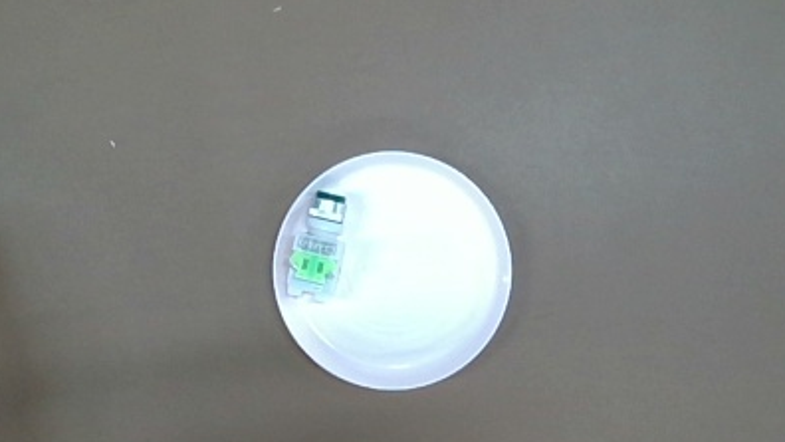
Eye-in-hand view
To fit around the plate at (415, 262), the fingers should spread 182 mm.
